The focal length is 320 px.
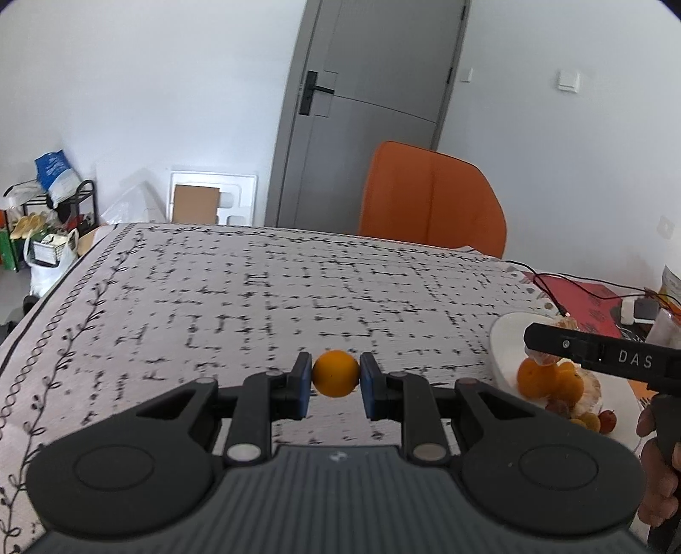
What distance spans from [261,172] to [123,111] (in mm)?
855

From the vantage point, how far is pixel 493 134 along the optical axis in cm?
119.9

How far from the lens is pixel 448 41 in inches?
51.48

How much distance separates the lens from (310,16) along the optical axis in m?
1.130

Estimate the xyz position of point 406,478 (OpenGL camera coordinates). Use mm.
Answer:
(13, -37, -51)

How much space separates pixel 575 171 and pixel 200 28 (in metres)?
1.734

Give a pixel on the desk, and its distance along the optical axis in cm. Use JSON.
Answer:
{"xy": [255, 298], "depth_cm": 30.2}

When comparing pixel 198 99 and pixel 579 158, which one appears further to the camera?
pixel 198 99

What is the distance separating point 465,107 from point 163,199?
1.668 m

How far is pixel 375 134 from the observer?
1.544 metres

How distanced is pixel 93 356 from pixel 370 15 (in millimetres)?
1776

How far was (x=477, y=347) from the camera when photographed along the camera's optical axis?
30.5cm

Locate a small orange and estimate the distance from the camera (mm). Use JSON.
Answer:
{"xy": [336, 373], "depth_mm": 128}

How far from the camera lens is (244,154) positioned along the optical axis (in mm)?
1465

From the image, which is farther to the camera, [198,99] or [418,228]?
[198,99]

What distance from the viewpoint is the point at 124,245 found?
330 millimetres

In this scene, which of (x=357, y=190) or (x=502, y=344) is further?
(x=357, y=190)

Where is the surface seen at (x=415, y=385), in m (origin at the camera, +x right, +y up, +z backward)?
(0.024, -0.031, -0.094)

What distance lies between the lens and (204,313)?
0.867ft
